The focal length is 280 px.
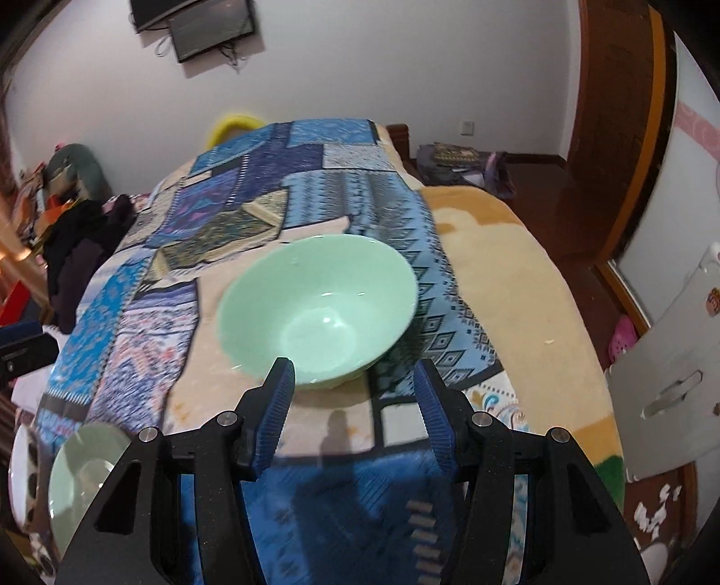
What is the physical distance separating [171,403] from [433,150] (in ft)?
4.56

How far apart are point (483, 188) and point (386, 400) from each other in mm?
1209

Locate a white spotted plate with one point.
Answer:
[23,477]

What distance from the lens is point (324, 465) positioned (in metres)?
0.14

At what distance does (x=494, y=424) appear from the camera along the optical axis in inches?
2.74

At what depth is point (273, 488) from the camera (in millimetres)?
132

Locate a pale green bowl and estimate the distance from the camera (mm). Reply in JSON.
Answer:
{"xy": [317, 311], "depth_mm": 234}

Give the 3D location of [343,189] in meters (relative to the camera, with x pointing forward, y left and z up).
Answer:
(0.374, 0.012, 0.155)

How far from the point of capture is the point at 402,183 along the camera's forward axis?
380 millimetres

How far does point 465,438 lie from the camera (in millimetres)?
69

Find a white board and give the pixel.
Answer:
(675, 360)

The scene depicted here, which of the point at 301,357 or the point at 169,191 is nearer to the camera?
the point at 301,357

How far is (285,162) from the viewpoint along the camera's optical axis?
1.482 ft

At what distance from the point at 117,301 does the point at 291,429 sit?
35.7cm

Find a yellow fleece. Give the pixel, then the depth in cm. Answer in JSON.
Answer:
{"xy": [518, 270], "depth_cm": 17.7}

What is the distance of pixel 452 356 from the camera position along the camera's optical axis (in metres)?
0.17

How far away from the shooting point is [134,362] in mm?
213

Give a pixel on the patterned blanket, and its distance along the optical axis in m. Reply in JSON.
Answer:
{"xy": [270, 180], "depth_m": 0.424}

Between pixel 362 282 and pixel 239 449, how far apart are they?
0.540 feet

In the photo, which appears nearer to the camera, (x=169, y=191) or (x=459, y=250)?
(x=459, y=250)

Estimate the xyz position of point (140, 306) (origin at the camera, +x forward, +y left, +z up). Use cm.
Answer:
(26.3, 25.4, -0.9)
